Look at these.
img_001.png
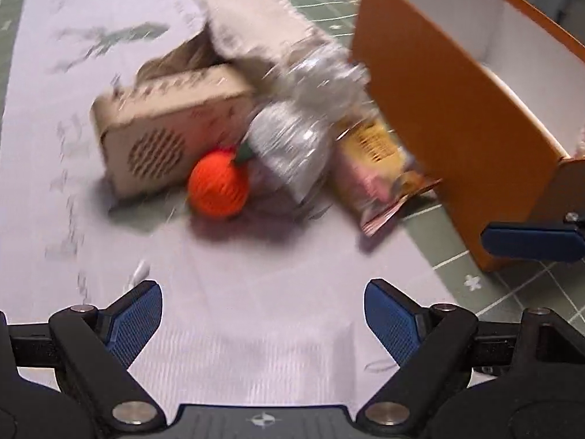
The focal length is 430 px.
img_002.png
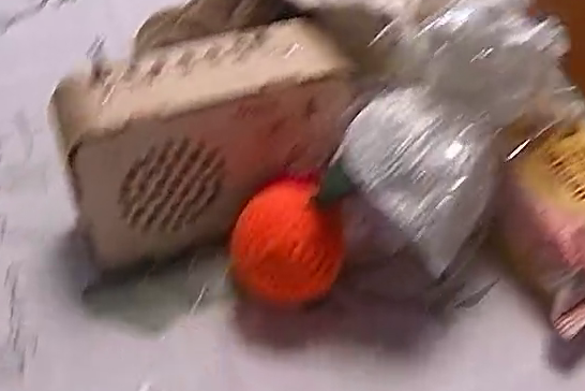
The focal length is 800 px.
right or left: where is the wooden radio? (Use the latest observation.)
left
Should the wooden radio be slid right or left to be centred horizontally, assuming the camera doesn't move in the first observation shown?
right
